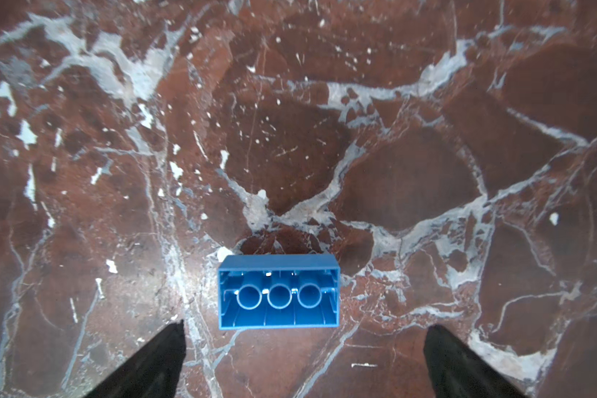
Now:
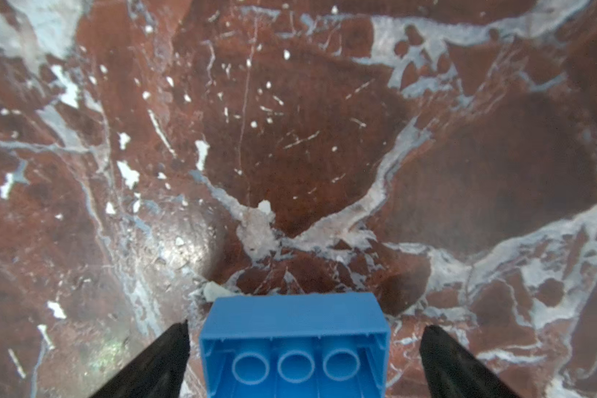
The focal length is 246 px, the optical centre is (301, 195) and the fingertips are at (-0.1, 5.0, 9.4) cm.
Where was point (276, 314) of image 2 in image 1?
[268, 262]
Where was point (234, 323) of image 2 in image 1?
[240, 262]
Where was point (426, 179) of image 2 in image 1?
[365, 178]
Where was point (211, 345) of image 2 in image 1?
[224, 276]
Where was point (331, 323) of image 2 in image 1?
[303, 265]
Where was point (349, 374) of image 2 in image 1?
[315, 303]
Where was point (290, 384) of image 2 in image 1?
[275, 310]
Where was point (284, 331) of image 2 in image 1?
[272, 267]
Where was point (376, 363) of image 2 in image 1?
[333, 294]
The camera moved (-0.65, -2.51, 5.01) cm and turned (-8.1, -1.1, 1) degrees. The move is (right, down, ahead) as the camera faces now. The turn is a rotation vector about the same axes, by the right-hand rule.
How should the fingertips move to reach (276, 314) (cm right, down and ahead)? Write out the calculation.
Match in image 1: (268, 262)
Lens distortion: small
Corrected for the turn = (268, 262) rotated by (8.1, 1.1, -1) degrees = (274, 226)
Disparity in y = 226 - 314 = -88 px
Pixels from centre = 226 - 195 = 31 px
Depth = (focal length · move down - pixels from centre · move ahead) / disparity = (246 · (-2.51) - 31 · 5.01) / (-88) = (-617.46 - 155.31) / (-88) = -772.77 / (-88) = 8.8 cm
Right of the camera ≈ -0.9 cm
Down from the camera ≈ 4.0 cm
Offset = (right, down, depth) - fingertips = (-0.9, 4.0, 8.8) - (-0.1, 5.0, 9.4) = (-0.8, -1.0, -0.6) cm
Would the fingertips close on that exact spot? maybe
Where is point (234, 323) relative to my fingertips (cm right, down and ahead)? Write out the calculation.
Match in image 1: (240, 262)
Lens distortion: small
Corrected for the turn = (240, 262) rotated by (8.1, 1.1, -1) degrees = (247, 227)
Disparity in y = 227 - 323 = -96 px
Pixels from centre = 227 - 195 = 32 px
Depth = (focal length · move down - pixels from centre · move ahead) / disparity = (246 · (-2.51) - 32 · 5.01) / (-96) = (-617.46 - 160.32) / (-96) = -777.78 / (-96) = 8.1 cm
Right of the camera ≈ -2.2 cm
Down from the camera ≈ 3.9 cm
Offset = (right, down, depth) - fingertips = (-2.2, 3.9, 8.1) - (-0.1, 5.0, 9.4) = (-2.1, -1.1, -1.3) cm
Would the fingertips close on that exact spot? maybe
